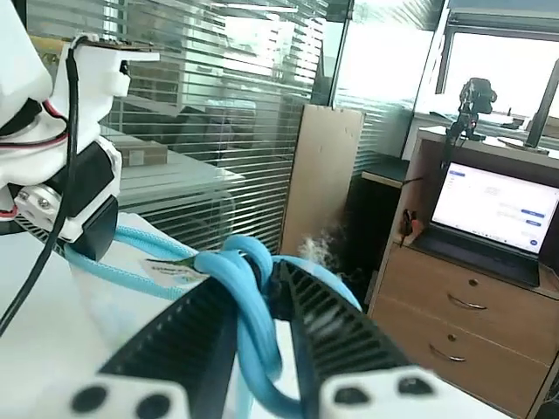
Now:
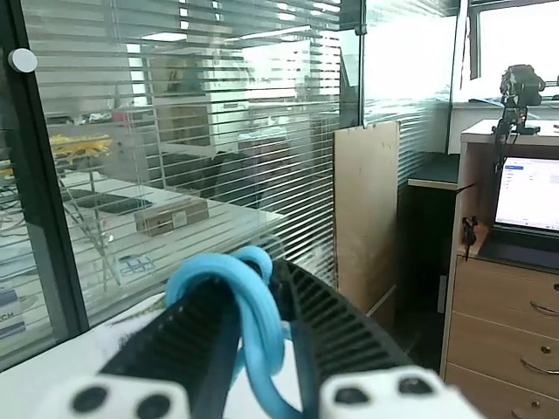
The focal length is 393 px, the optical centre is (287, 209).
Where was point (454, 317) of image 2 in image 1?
[379, 300]
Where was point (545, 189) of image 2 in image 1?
[479, 199]
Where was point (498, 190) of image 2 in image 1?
[439, 193]
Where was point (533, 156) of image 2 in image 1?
[475, 166]
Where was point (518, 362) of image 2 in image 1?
[428, 350]
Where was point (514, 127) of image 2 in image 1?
[463, 132]
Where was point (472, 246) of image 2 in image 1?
[407, 236]
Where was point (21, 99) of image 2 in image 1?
out of view
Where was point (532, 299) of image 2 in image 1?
[449, 291]
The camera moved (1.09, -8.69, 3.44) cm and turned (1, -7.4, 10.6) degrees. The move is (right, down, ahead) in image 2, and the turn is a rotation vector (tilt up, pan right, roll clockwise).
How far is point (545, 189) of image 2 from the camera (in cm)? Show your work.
Same point in image 1: (479, 199)
Lens distortion: small
With the camera's turn undone = (479, 199) rotated by (-1, 7.4, -10.6) degrees = (541, 163)
Shift in y = 163 - 189 = -26 px
Pixels from centre = 163 - 209 = -46 px
Depth = (focal length × move down - pixels from centre × move ahead) / shift = (393 × (-8.69) - (-46) × 3.44) / (-26) = (-3415.17 - (-158.24)) / (-26) = -3256.93 / (-26) = 125.3 cm
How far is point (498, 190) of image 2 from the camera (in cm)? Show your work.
Same point in image 1: (439, 193)
Lens distortion: small
With the camera's turn undone = (439, 193) rotated by (-1, 7.4, -10.6) degrees = (495, 165)
Shift in y = 165 - 190 = -25 px
Pixels from centre = 165 - 209 = -44 px
Depth = (focal length × move down - pixels from centre × move ahead) / shift = (393 × (-8.69) - (-44) × 3.44) / (-25) = (-3415.17 - (-151.36)) / (-25) = -3263.81 / (-25) = 130.6 cm
